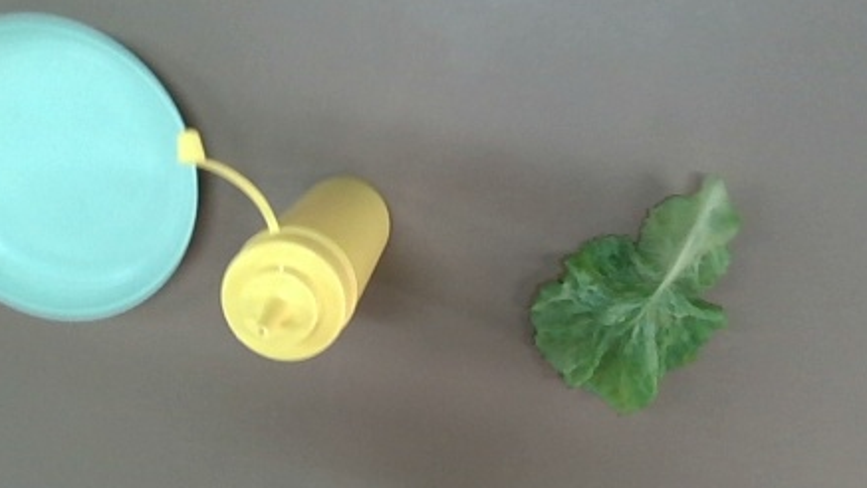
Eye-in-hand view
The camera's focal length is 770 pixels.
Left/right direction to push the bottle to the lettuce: right.
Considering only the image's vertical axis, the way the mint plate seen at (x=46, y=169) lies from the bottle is up.
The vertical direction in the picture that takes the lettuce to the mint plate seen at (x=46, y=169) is up.
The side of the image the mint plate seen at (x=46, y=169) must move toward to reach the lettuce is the right.
